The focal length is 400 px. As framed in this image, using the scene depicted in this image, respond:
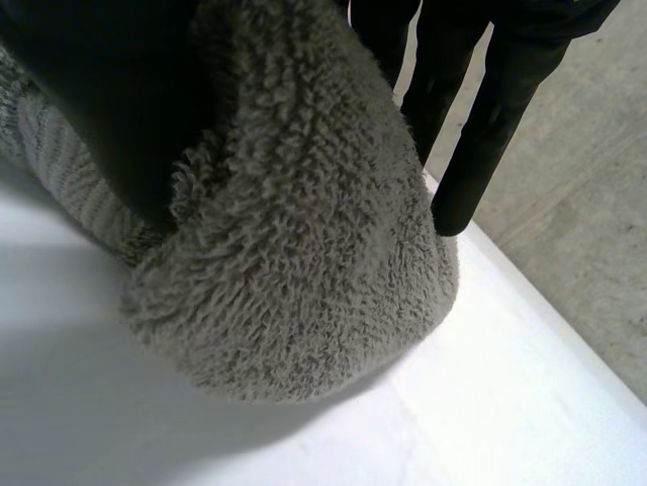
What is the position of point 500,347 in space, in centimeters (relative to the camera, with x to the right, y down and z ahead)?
(13.6, 8.1, 29.8)

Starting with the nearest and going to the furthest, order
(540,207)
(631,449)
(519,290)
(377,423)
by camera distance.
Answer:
(377,423) → (631,449) → (519,290) → (540,207)

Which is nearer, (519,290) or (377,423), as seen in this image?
(377,423)

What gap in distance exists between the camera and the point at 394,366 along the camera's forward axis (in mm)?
190

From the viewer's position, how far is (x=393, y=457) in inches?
5.82

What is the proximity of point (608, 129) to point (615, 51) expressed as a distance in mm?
117

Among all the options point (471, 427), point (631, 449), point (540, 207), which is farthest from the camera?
point (540, 207)

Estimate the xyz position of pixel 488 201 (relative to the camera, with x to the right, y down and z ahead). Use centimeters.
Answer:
(29.0, -6.5, 68.3)

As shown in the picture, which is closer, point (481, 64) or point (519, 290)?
point (519, 290)

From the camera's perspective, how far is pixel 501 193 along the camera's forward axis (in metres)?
0.67

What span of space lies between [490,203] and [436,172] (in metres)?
0.12

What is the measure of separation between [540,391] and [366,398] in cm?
19.5

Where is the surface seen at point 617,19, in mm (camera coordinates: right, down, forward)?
(442, -327, 587)

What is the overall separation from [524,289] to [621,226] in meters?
0.17

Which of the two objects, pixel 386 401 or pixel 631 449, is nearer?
pixel 386 401

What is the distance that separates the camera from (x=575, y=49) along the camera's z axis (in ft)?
2.02

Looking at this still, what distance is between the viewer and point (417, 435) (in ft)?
0.54

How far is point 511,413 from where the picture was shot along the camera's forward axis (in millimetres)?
231

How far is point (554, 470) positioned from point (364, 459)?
0.14m

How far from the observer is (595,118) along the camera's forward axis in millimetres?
595

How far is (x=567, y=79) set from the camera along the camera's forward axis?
62.1 centimetres

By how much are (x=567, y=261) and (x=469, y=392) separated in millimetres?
491

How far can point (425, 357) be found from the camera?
21.3 centimetres
